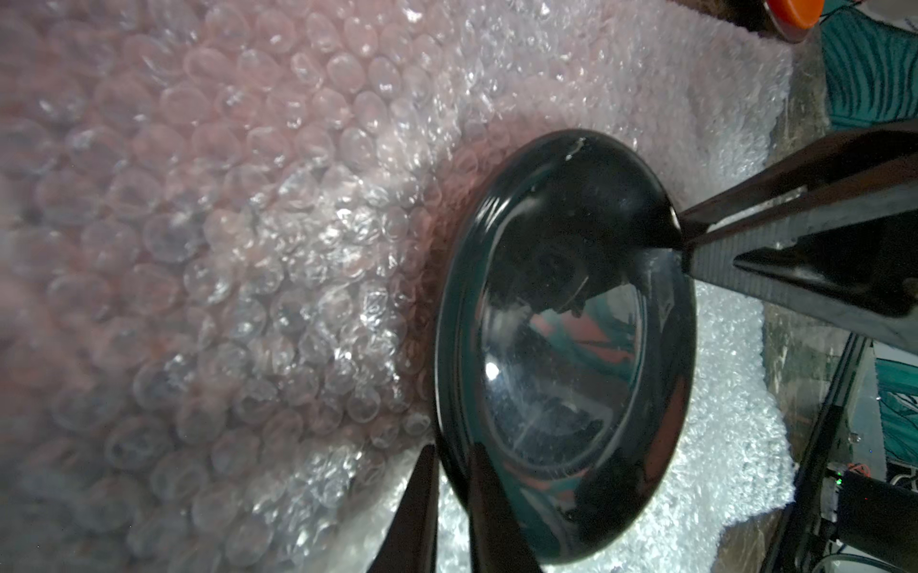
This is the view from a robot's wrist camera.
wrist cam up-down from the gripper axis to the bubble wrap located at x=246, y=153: 77 mm up
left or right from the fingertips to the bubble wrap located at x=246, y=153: left
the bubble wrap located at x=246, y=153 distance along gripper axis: 26 mm
